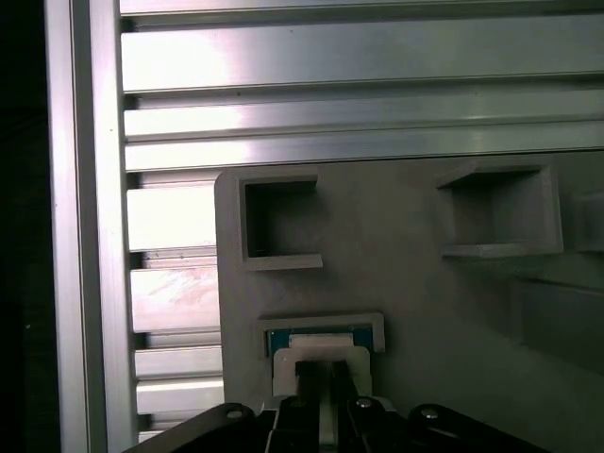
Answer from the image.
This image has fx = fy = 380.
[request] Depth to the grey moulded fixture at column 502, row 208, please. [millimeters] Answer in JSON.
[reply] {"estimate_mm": 174}
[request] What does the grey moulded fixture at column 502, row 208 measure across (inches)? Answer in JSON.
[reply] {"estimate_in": 1.9}
